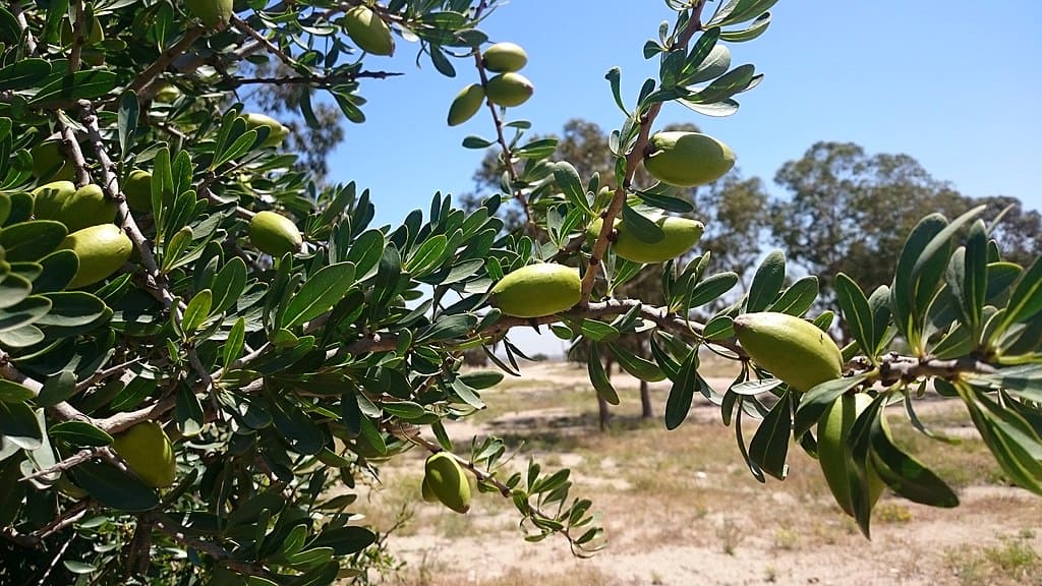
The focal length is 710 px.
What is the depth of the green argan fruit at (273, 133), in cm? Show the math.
Endpoints: (244, 115), (283, 142)
Real size ≈ 2.9 cm
Apparent size = sqrt((283 - 244)^2 + (142 - 115)^2) = 47 px
Depth = focal length * real size / apparent size = 710 * 2.9 / 47 = 43.8 cm
